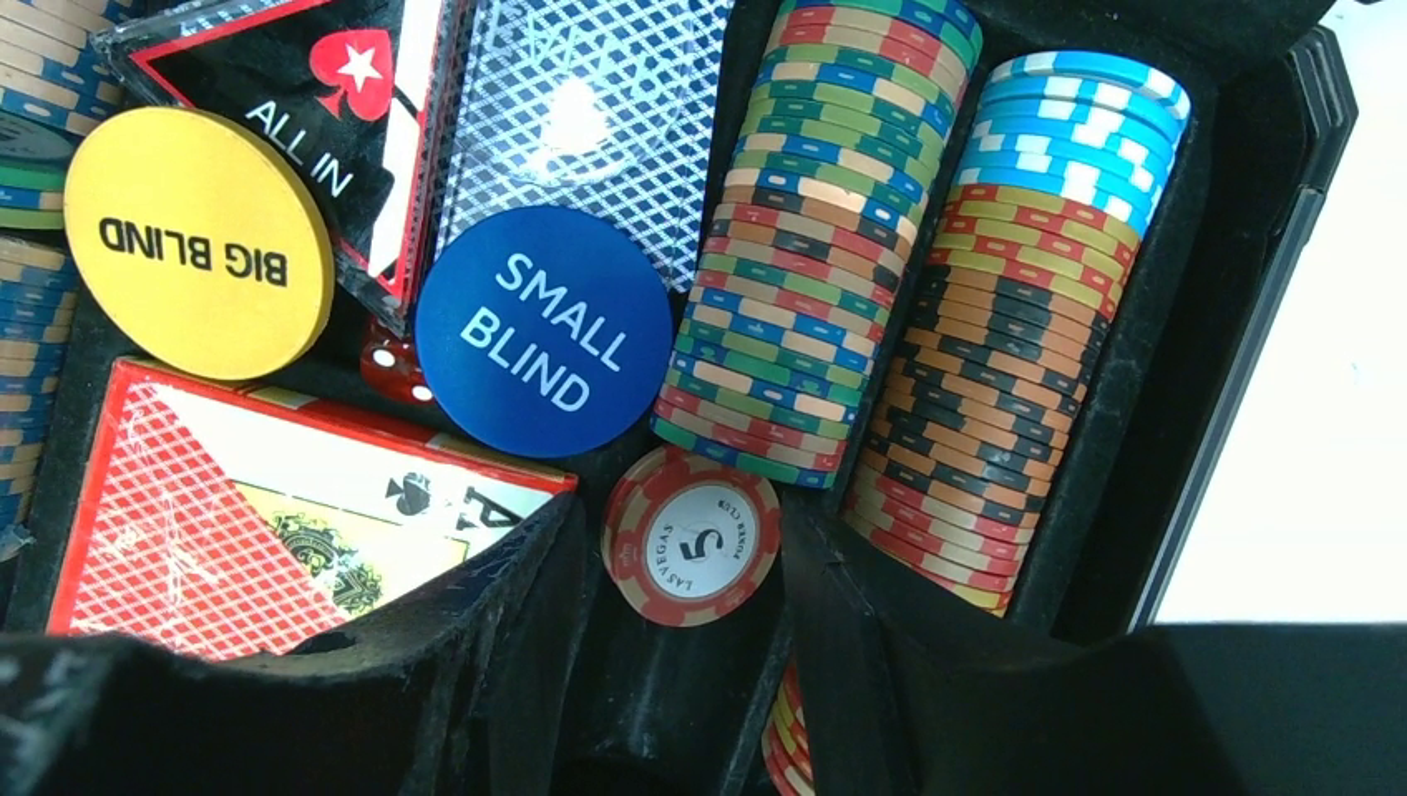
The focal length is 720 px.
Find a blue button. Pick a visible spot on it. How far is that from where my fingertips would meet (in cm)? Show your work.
Where the fingertips would meet: pixel (685, 501), depth: about 14.9 cm
Blue button: pixel (545, 324), depth: about 13.7 cm
Forward = object depth - fingertip depth = 13.7 - 14.9 = -1.2 cm
Right of the fingertips: about -2.6 cm
Down from the fingertips: about -3.5 cm
Straight-line distance = sqrt(forward^2 + right^2 + down^2) = sqrt((-1.2)^2 + (-2.6)^2 + (-3.5)^2) = 4.5 cm
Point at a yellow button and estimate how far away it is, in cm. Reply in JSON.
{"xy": [198, 231], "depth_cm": 12.3}
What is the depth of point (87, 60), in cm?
12.1
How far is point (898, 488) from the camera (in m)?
0.14
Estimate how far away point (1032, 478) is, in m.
0.14
